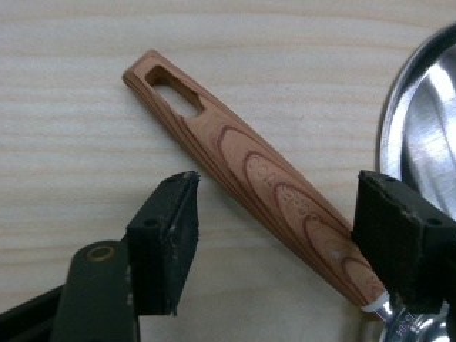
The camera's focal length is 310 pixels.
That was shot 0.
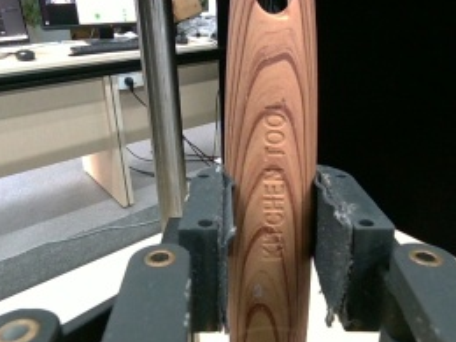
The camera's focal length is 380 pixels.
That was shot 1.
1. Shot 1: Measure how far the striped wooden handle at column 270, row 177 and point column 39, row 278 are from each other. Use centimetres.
Around 183.0 cm.
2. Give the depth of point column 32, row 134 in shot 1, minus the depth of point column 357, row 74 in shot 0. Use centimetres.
152.6 cm.
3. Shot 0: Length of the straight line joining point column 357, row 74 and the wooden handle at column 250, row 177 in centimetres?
Around 7.2 cm.
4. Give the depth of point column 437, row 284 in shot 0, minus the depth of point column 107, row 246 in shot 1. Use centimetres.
-179.7 cm.
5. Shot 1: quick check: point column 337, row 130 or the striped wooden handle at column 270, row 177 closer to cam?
The striped wooden handle at column 270, row 177.
